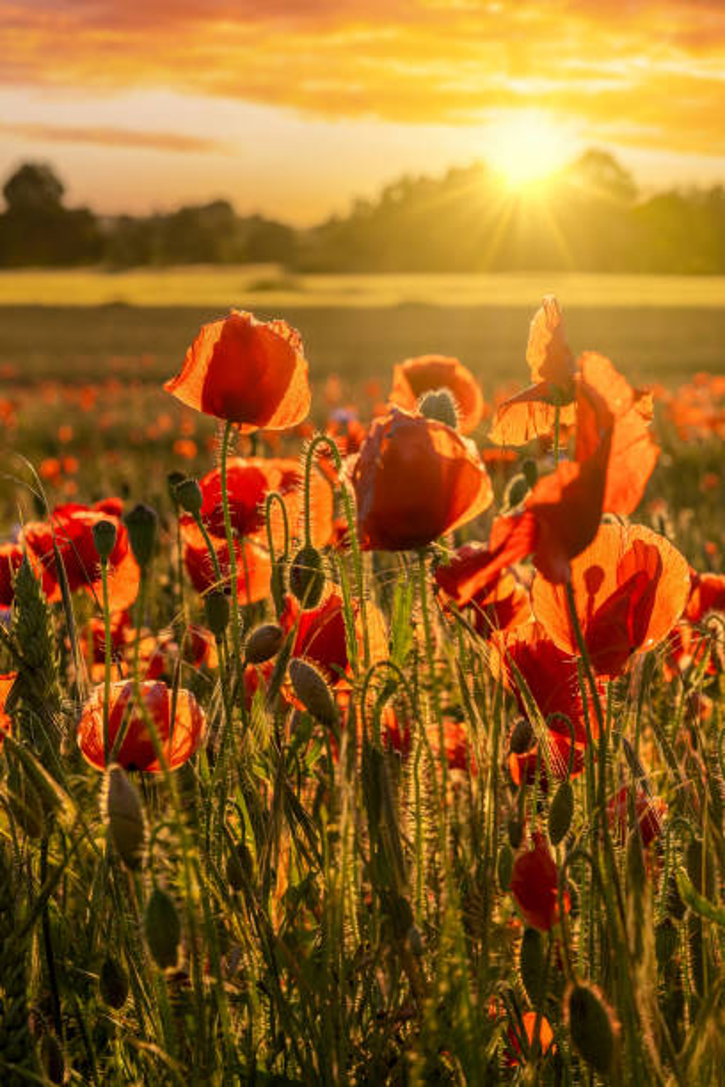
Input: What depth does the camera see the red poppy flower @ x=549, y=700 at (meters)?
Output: 0.554
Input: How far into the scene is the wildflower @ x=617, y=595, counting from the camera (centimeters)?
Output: 50.5
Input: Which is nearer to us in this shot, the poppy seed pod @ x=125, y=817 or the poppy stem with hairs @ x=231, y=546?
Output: poppy seed pod
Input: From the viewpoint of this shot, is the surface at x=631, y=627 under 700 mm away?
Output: yes
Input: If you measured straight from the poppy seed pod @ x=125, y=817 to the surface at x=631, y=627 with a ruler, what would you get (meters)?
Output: 0.142
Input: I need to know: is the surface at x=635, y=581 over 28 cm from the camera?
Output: yes
